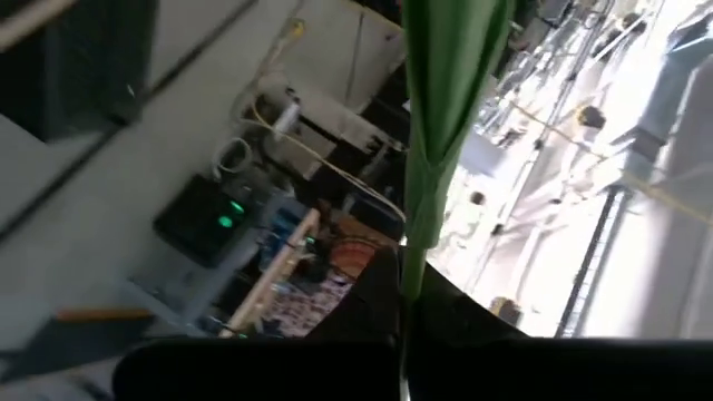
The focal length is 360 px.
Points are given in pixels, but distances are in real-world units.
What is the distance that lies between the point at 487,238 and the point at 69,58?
3881 mm

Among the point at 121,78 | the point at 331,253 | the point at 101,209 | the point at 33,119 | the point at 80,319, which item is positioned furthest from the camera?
the point at 331,253

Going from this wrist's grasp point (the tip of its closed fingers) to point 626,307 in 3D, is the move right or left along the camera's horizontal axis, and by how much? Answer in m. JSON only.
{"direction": "right", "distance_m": 1.811}

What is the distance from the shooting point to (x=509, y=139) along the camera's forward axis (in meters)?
4.073

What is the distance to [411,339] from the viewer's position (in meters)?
0.080

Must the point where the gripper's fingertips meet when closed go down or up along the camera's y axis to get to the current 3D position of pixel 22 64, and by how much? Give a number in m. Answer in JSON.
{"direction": "up", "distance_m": 0.270}

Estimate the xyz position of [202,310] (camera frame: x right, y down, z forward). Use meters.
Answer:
(-1.048, 0.713, 2.366)

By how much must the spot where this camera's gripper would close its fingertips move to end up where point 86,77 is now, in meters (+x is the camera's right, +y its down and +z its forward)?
(-0.587, -0.280, 0.639)

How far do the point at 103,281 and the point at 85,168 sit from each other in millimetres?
909

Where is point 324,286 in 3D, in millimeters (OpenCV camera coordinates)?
(-302, 703, 3000)

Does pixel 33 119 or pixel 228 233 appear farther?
pixel 228 233

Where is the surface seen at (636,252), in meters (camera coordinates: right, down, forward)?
(2.020, 0.368, 2.619)

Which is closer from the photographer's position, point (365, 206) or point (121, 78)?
point (121, 78)

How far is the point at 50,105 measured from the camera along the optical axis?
27.65 inches

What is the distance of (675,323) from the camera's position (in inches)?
85.42

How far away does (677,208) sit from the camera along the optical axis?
2.519 m

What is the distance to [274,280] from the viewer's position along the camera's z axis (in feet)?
8.153

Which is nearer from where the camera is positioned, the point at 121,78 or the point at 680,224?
the point at 121,78

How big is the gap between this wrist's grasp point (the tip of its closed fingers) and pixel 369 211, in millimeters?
2699

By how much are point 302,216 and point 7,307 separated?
1.620 metres

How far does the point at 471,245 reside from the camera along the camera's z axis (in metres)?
4.006

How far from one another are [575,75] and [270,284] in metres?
3.798

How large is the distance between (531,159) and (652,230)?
1.558 meters

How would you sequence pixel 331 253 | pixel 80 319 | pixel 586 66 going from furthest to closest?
pixel 586 66 → pixel 331 253 → pixel 80 319

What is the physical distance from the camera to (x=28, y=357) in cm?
203.9

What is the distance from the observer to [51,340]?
2.123 m

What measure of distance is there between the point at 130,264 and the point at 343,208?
4.953 ft
